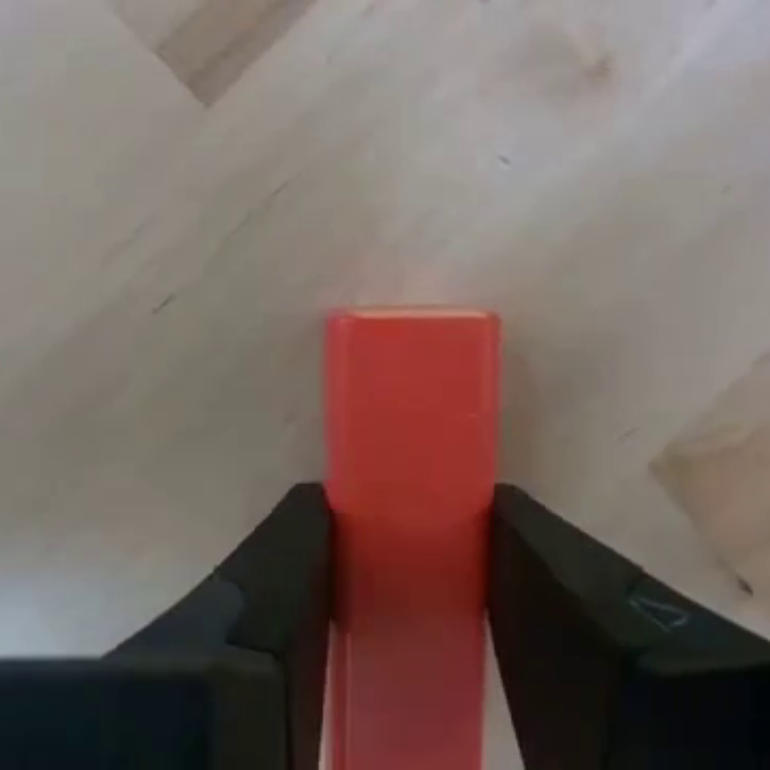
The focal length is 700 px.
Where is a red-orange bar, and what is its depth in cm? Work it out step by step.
Pixel: (409, 356)
Endpoints: (336, 539), (486, 539)
Size in the image = 486 - 336 = 150 px
Physical size: about 1.9 cm
Distance from the camera = focal length * physical size / size in the image = 700 * 1.9 / 150 = 8.9 cm
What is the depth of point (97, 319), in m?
0.092
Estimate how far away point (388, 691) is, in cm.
9.2
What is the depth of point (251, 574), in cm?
7.4
